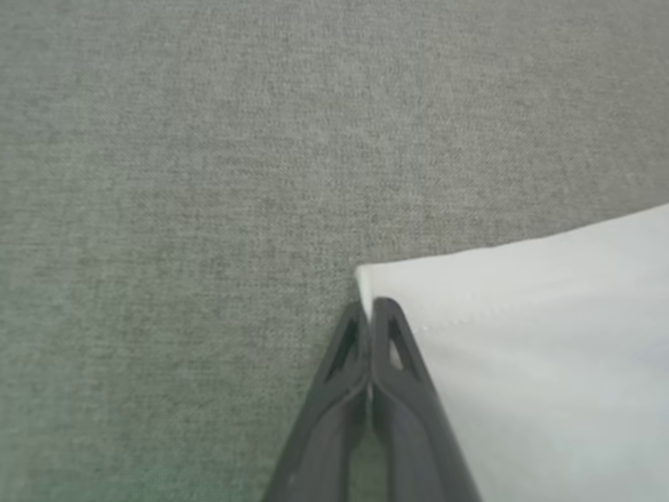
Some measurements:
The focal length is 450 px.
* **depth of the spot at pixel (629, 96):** 5.8 inches
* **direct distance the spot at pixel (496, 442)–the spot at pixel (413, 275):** 1.7 inches
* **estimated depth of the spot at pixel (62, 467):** 3.3 inches
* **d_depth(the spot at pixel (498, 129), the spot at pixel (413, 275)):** 1.0 inches
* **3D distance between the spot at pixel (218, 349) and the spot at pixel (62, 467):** 1.4 inches
